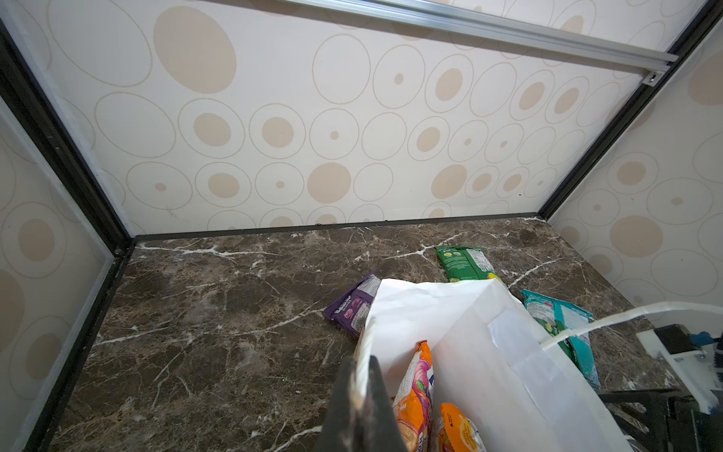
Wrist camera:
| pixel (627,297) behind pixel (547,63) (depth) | 15.6 centimeters |
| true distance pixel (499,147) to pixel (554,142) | 17.4 centimeters |
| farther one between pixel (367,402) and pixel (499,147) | pixel (499,147) |
